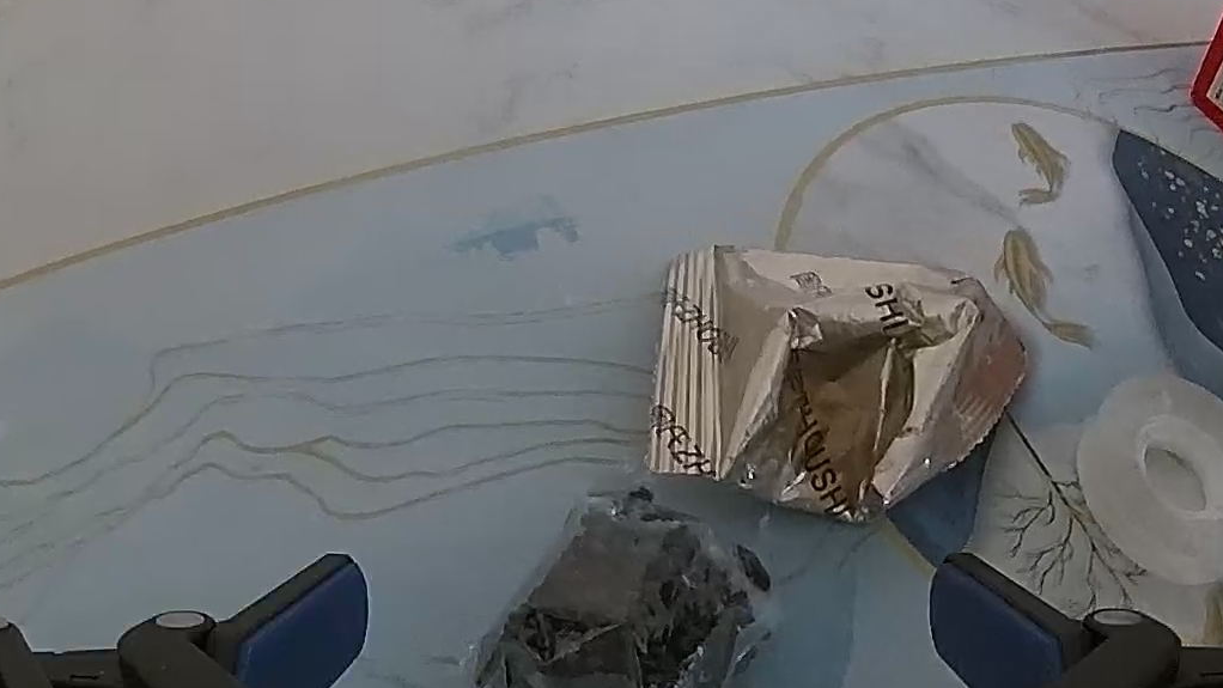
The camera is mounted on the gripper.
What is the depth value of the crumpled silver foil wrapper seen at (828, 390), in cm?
18.6 cm.
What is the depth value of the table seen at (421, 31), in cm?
31.8 cm.
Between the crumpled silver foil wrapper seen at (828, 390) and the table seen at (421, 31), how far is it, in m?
0.225 m.
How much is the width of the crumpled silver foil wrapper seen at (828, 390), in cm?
6.0 cm.
